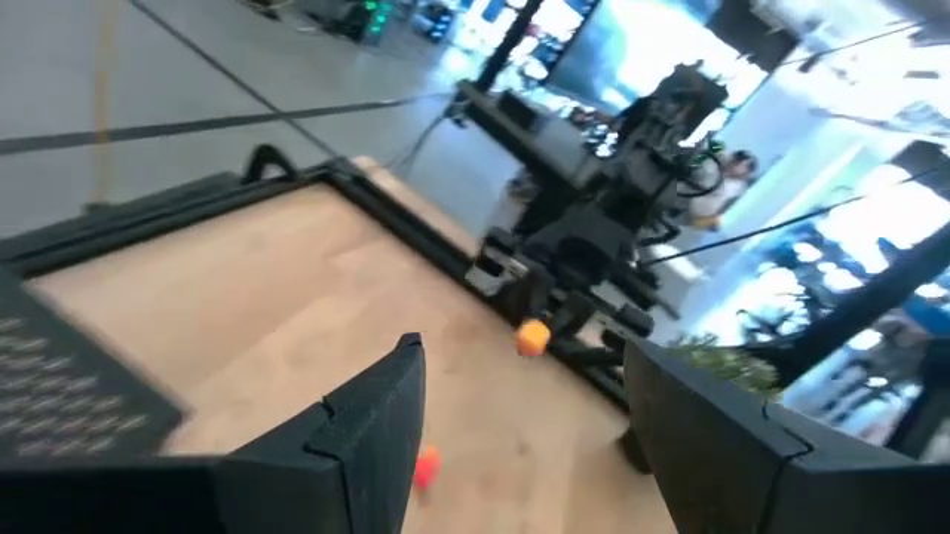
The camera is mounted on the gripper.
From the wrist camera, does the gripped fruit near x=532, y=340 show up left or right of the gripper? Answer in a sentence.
To bring the tool in line with the gripped fruit near x=532, y=340, nudge it right.
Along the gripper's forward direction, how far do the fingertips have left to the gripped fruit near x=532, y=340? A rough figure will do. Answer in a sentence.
The remaining forward travel before the fingers are even with the gripped fruit near x=532, y=340 is 28 cm.
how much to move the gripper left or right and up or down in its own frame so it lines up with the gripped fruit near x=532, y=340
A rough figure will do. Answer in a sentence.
To line the gripper up with the gripped fruit near x=532, y=340 in its own frame, it should move 4 cm to the right and 14 cm down.
